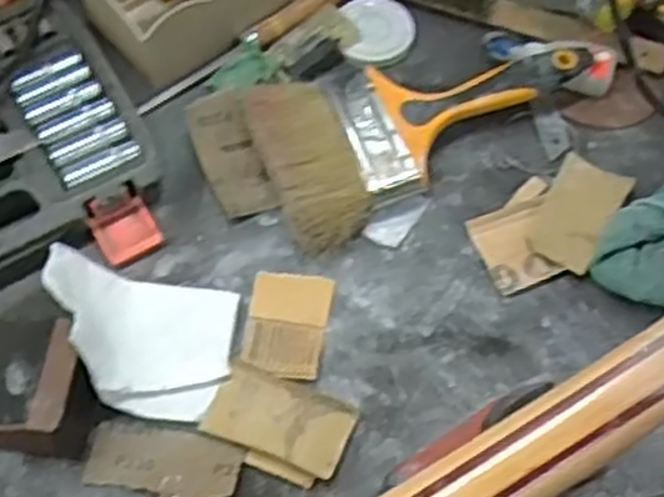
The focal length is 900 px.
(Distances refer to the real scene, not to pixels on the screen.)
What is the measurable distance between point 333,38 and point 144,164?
6.66 inches

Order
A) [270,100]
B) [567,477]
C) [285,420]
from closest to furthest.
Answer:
[567,477]
[285,420]
[270,100]

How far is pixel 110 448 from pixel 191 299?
10.3cm

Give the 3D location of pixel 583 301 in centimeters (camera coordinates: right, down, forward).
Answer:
(15.8, 3.3, 56.4)

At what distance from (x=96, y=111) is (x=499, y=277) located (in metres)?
0.29

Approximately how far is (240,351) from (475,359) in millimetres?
143

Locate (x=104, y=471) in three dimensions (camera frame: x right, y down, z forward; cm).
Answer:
(-12.9, 12.7, 51.1)

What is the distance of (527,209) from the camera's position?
0.59 m

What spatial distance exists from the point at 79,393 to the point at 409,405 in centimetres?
19.1

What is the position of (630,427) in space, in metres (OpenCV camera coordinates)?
(0.149, 0.090, 0.446)

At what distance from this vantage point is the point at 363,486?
0.51 m

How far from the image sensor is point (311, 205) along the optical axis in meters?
0.56

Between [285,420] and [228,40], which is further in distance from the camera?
[228,40]

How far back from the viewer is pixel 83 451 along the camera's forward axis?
516 millimetres

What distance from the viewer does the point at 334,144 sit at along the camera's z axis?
58.5cm

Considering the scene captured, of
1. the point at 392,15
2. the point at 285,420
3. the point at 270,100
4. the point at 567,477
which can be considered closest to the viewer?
the point at 567,477

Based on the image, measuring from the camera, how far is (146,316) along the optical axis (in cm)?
55.5

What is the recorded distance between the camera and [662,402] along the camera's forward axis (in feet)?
1.47

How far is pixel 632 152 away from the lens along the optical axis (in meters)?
0.62

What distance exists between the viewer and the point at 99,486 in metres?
0.51

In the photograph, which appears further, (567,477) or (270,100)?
(270,100)

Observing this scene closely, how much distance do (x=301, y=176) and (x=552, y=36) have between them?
223 mm

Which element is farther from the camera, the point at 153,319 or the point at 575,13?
the point at 575,13
